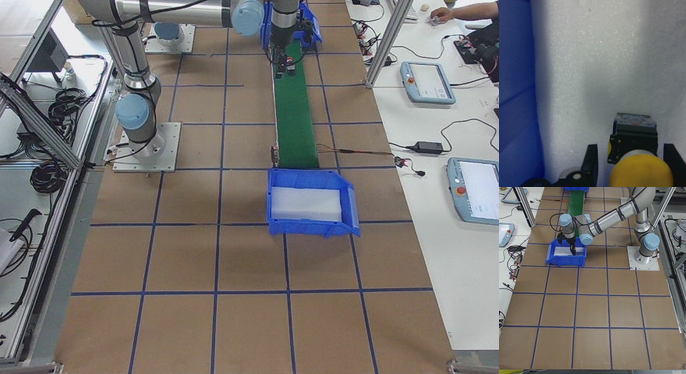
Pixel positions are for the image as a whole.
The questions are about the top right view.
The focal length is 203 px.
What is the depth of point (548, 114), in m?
0.189
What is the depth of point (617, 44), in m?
0.175
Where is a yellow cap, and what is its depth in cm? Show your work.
Pixel: (641, 172)
Opposite edges: (612, 169), (670, 169)
Apparent span = 670 - 612 = 58 px
True span ≈ 3.5 cm
Distance = focal length · true span / apparent span = 203 · 3.5 / 58 = 12.2 cm
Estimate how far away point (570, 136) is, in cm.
19.3
